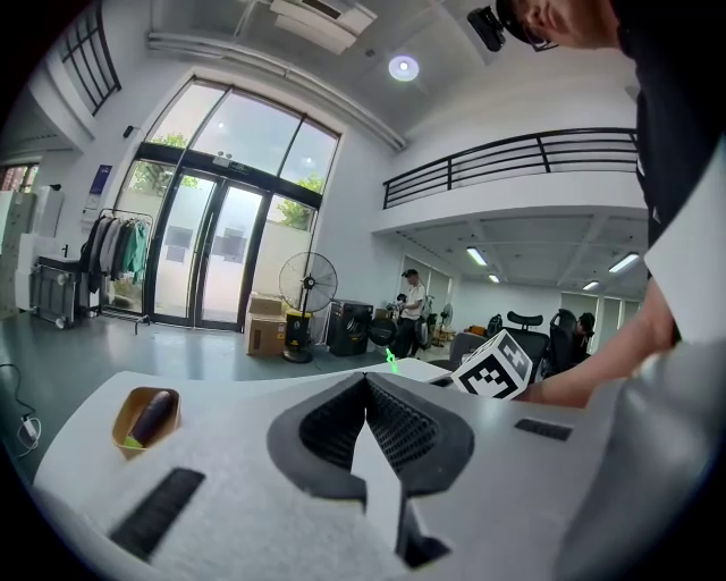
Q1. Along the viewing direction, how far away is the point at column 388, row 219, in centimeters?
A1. 335.0 cm

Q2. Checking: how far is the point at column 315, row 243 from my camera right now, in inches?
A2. 117.2 in

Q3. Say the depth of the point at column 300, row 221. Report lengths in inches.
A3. 117.9 in

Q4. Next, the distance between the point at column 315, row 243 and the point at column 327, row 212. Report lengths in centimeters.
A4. 64.2 cm

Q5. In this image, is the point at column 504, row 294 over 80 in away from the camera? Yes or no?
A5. Yes

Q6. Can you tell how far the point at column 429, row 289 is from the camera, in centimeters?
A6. 551.2 cm

